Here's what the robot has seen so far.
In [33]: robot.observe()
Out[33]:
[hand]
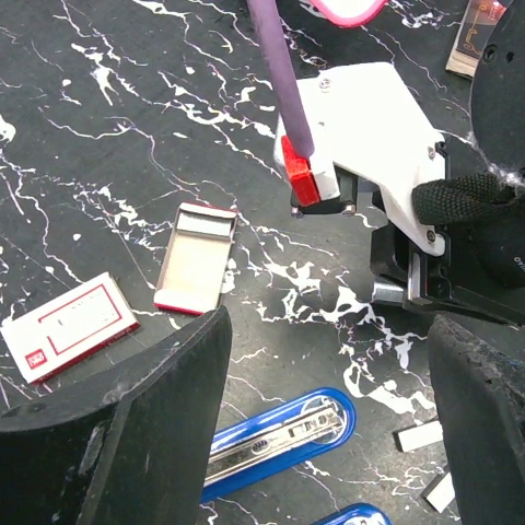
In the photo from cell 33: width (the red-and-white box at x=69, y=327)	1.6 inches
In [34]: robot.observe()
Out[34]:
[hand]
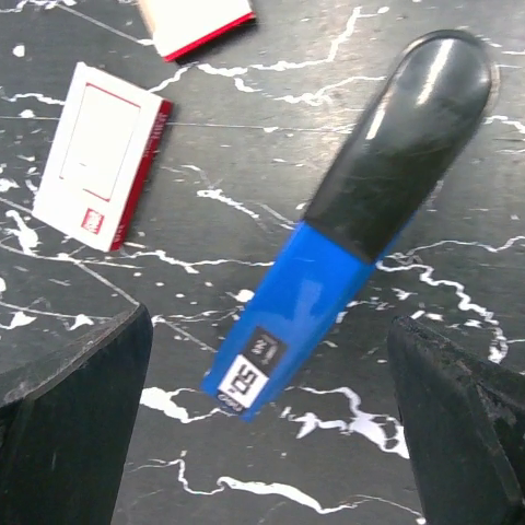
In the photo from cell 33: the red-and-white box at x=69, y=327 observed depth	11.2 inches
